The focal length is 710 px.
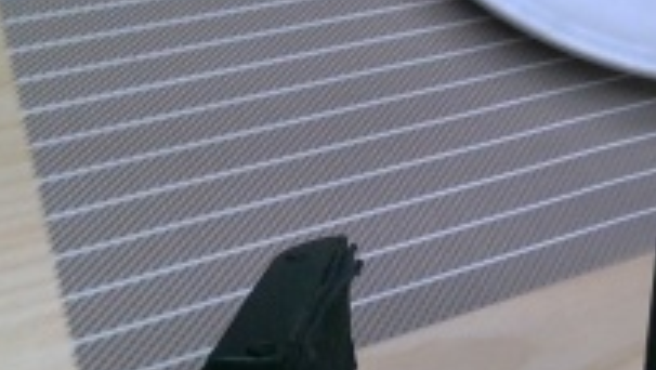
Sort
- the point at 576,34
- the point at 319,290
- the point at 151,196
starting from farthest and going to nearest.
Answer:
1. the point at 576,34
2. the point at 151,196
3. the point at 319,290

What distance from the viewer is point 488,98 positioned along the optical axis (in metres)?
0.227

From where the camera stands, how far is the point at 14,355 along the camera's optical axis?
18.1 cm

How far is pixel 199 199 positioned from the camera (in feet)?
0.676

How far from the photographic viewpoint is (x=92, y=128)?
0.723ft

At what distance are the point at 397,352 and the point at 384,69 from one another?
0.098 meters

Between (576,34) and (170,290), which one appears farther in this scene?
(576,34)

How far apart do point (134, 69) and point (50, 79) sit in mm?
24

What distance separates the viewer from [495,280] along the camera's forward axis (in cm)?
19.0

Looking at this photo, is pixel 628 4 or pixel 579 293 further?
pixel 628 4

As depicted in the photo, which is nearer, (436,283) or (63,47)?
(436,283)

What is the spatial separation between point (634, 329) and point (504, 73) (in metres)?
0.096

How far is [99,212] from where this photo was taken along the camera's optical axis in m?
0.204

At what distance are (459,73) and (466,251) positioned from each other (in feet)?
0.221

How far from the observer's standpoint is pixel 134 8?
24.9 cm

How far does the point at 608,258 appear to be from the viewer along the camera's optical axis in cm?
19.3

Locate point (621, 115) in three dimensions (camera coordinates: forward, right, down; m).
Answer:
(0.223, 0.097, -0.023)

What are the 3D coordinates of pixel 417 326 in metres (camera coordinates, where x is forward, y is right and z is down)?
(0.183, 0.024, 0.037)

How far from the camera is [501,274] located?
191 mm

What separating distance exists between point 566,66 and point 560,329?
98mm

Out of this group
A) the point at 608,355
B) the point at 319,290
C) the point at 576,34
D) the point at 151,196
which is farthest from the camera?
the point at 576,34

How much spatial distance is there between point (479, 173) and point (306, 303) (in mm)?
135

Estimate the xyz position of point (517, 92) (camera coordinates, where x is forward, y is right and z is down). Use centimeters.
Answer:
(22.9, 6.3, -3.0)
